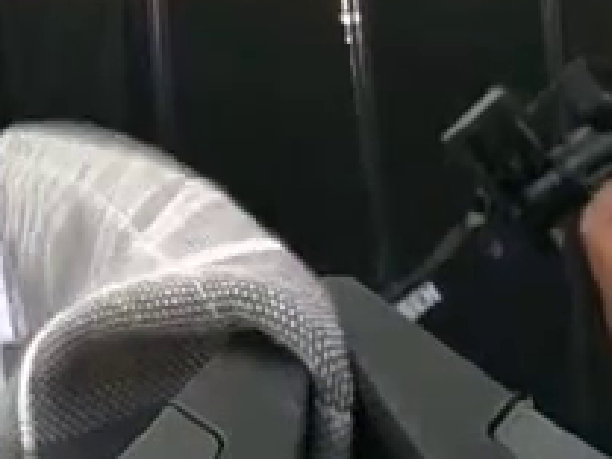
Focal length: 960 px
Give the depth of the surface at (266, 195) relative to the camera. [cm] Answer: 155.5 centimeters
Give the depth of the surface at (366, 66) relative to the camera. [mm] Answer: 1679 millimeters
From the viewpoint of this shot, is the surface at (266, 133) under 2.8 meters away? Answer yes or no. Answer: yes
